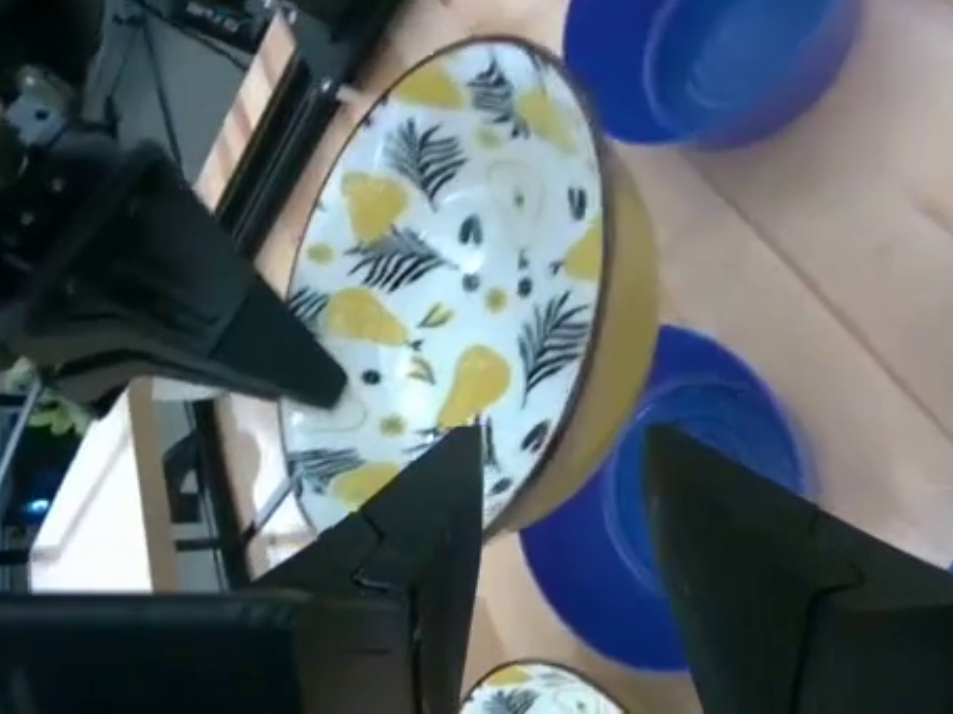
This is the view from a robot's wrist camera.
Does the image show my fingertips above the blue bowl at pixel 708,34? No.
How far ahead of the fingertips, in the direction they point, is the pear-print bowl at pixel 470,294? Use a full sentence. The gripper's remaining advance to be level with the pear-print bowl at pixel 470,294 is 7.4 cm.
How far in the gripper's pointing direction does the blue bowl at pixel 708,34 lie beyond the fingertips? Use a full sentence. The gripper's remaining advance to be level with the blue bowl at pixel 708,34 is 22.9 cm.
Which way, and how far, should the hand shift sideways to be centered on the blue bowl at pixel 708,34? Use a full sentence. Lining my fingers up with the blue bowl at pixel 708,34 takes a sideways move of 7.8 cm right.
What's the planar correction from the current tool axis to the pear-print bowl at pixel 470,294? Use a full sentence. The planar move that aligns the end effector with the pear-print bowl at pixel 470,294 is 1.9 cm left and 0.6 cm up.
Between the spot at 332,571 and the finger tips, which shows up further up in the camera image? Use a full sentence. The finger tips are further up in the camera image.
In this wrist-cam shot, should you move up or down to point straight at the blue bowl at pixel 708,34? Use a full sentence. The gripper, to aim squarely at the blue bowl at pixel 708,34, must move in the image up.
